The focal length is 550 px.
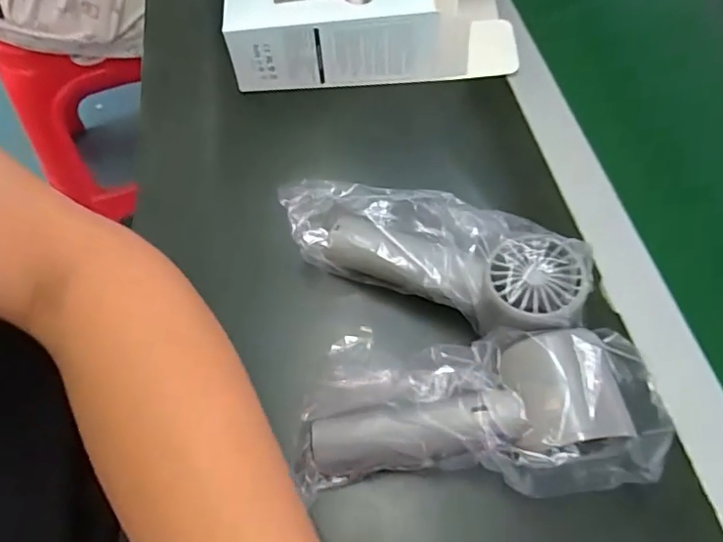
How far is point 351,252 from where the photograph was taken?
33.8 cm

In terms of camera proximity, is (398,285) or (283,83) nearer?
(398,285)

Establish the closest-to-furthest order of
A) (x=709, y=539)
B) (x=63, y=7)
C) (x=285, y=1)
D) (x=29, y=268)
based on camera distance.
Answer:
1. (x=29, y=268)
2. (x=709, y=539)
3. (x=285, y=1)
4. (x=63, y=7)

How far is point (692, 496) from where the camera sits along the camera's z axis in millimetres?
277

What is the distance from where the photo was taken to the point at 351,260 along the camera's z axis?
344mm

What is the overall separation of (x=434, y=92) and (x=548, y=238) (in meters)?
0.22

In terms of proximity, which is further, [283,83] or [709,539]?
[283,83]

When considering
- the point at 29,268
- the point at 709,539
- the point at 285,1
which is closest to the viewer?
the point at 29,268

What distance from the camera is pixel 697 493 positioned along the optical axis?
0.907 ft

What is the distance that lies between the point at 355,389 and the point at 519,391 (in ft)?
0.27

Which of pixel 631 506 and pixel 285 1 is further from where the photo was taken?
pixel 285 1

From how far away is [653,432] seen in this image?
25.5cm

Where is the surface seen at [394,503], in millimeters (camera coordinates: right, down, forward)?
(19, 132, 313)

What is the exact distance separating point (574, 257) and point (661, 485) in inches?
5.00

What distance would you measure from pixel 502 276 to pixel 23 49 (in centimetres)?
95.5

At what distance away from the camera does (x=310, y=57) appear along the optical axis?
0.43 metres

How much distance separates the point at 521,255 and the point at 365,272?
10.2cm

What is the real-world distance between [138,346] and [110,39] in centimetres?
81.8

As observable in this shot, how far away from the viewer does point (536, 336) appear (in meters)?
0.28

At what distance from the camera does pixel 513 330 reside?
0.28 m

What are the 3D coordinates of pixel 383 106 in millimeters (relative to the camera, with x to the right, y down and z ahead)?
(20, -149, 489)

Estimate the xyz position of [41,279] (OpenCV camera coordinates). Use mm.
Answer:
(-126, 3, 220)

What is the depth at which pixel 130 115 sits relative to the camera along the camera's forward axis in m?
1.52
